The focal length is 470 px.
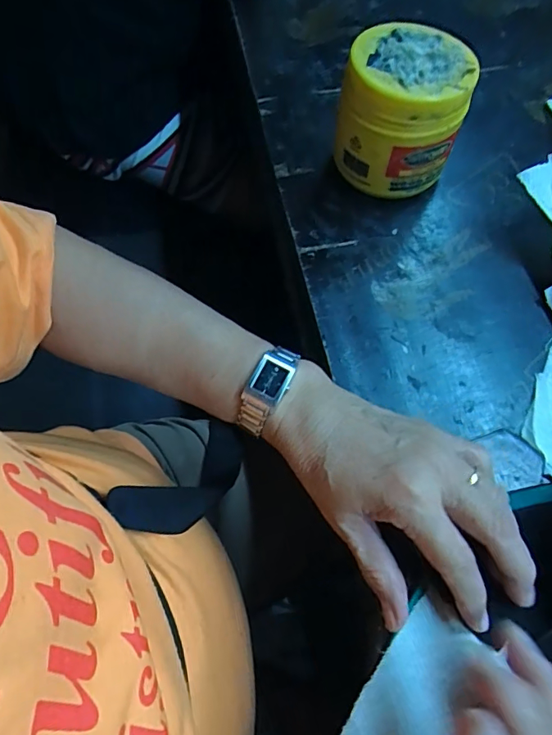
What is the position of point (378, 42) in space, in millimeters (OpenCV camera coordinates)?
(72, -228, 327)

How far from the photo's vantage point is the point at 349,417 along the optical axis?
0.266 meters

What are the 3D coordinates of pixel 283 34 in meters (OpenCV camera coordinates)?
(0.008, -0.329, 0.462)

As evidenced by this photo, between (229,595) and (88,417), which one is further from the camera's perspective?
(88,417)

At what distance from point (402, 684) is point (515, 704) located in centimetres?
7.5

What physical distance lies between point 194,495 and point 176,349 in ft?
0.378

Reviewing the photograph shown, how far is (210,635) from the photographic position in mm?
298

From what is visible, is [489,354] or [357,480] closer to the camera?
[357,480]

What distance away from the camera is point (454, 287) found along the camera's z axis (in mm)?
365

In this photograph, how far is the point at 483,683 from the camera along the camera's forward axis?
0.627 feet

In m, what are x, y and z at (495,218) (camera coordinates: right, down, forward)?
(0.181, -0.123, 0.386)

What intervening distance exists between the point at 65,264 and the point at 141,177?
0.422 meters

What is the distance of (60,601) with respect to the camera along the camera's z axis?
17.9 cm

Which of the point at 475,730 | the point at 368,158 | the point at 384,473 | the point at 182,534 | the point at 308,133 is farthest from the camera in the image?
the point at 308,133

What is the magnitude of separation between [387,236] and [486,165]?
117mm

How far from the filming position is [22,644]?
0.159m

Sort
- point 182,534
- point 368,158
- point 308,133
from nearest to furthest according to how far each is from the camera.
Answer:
1. point 182,534
2. point 368,158
3. point 308,133

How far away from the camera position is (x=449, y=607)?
25.3 cm

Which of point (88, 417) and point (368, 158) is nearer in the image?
point (368, 158)

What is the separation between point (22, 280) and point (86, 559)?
0.151 metres

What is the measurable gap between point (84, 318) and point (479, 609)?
0.269 metres

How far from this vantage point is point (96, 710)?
183 millimetres

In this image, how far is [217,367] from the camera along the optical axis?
27.6cm
